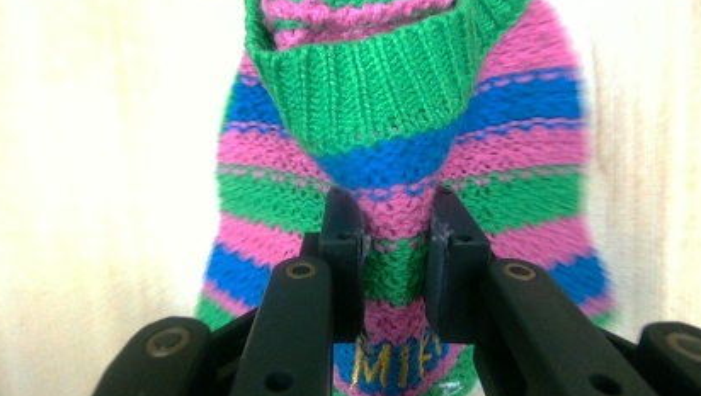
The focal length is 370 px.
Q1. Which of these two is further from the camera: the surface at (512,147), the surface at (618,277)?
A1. The surface at (618,277).

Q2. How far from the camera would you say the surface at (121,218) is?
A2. Roughly 0.144 m.

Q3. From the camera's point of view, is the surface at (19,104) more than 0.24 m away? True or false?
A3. False.

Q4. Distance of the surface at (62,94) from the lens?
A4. Roughly 0.139 m.

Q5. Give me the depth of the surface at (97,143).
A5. Roughly 0.141 m.

